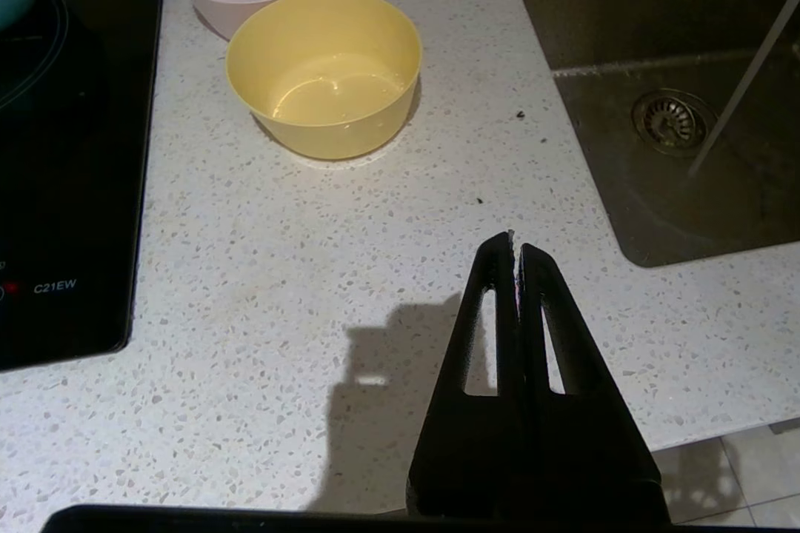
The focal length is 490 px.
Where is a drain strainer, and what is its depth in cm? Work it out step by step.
Pixel: (675, 119)
Endpoints: (637, 101), (703, 138)
Span in pixels = sqrt((703 - 637)**2 + (138 - 101)**2) = 76 px
True span ~ 9.9 cm
Distance = focal length * true span / span in pixels = 490 * 9.9 / 76 = 63.8 cm
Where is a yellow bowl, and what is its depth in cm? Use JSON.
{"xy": [323, 56], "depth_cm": 33.8}
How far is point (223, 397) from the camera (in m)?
0.248
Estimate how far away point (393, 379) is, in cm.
25.6
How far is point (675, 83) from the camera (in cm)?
66.6
